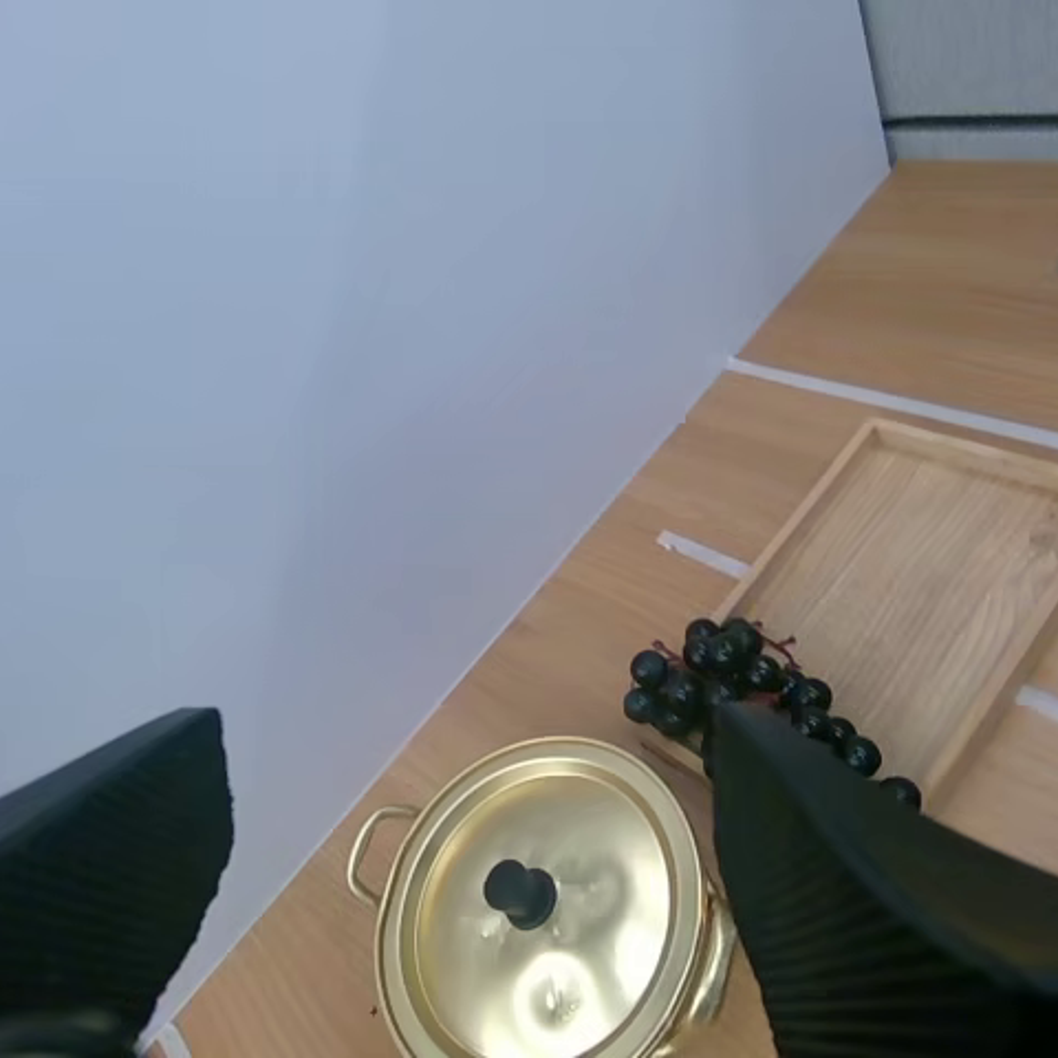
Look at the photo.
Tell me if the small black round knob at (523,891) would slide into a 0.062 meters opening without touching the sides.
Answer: yes
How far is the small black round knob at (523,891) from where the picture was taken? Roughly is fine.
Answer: 0.39 meters
